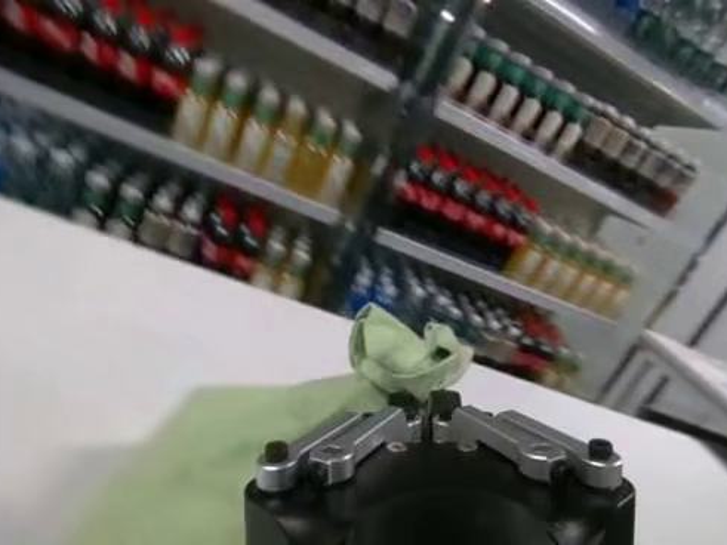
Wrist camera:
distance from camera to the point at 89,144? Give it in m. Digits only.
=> 1.293
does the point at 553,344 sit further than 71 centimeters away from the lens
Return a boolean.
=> true
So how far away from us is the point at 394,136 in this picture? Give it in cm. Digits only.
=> 112.9
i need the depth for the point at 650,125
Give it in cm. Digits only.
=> 168.7
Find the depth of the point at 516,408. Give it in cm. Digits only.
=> 57.7
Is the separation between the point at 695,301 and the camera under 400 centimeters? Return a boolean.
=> true
